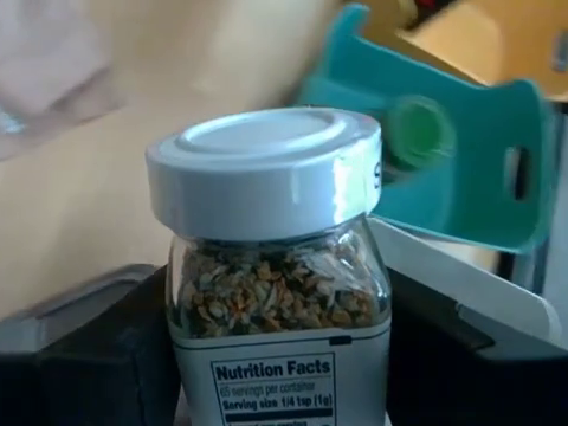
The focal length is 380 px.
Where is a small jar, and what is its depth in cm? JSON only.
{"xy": [265, 175], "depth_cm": 5.9}
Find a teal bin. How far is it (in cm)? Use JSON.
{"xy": [457, 201], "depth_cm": 35.8}
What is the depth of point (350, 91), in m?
0.344
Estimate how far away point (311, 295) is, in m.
0.064
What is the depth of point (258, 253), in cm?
6.6
